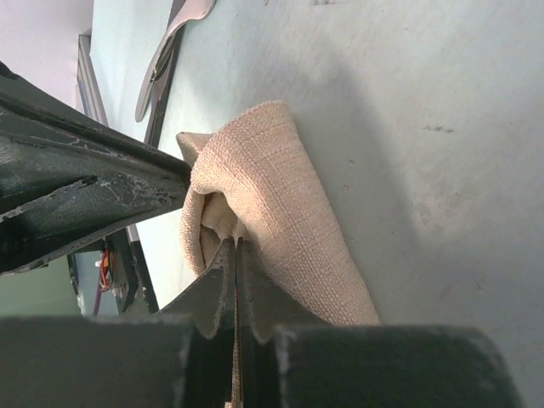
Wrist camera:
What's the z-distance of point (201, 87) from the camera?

200 millimeters.

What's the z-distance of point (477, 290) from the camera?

89 millimeters.

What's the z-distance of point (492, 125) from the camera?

83 millimeters.

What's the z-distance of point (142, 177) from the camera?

129 millimeters.

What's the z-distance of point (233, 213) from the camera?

135 millimeters.

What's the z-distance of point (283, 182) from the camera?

112 millimeters.

